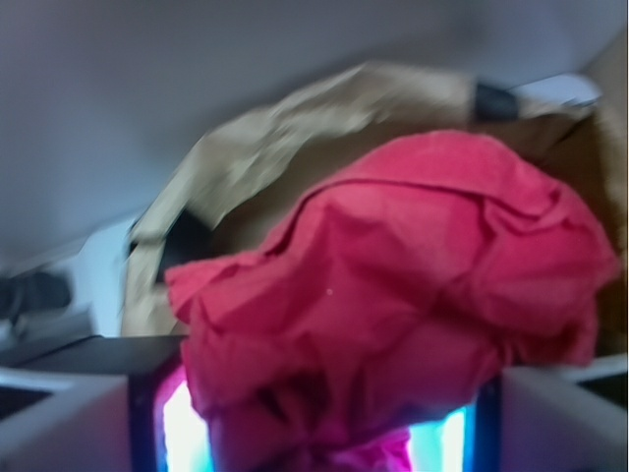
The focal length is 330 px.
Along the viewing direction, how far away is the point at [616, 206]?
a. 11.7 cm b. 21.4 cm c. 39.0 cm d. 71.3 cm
a
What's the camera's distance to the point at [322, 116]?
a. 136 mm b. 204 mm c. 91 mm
a
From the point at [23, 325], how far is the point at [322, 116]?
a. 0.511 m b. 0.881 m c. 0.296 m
c
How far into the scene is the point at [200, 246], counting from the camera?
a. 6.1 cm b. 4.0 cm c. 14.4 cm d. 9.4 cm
c
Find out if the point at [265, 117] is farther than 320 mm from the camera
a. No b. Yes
a
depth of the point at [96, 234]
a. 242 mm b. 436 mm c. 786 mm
a
